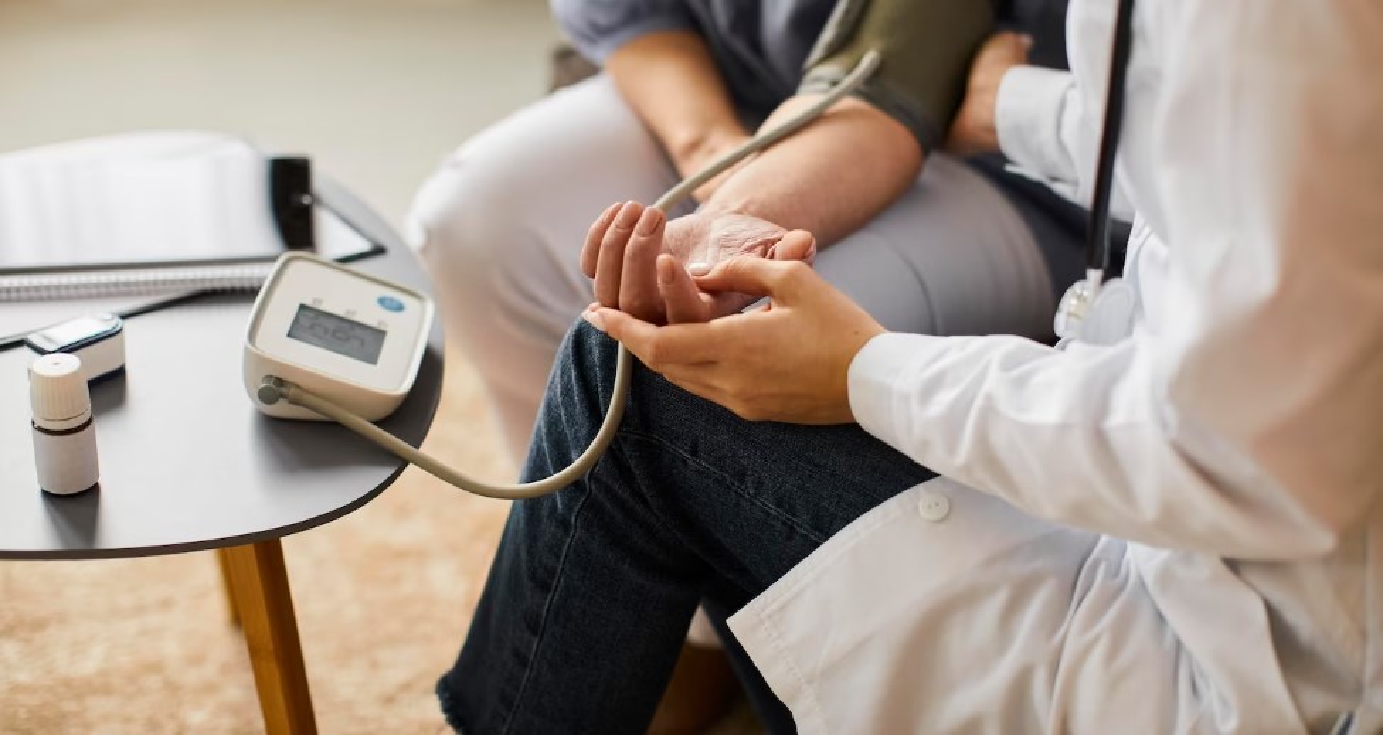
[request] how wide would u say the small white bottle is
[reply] Approx. 3 cm.
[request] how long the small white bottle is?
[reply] Approx. 8 cm.
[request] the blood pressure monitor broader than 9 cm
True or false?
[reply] True.
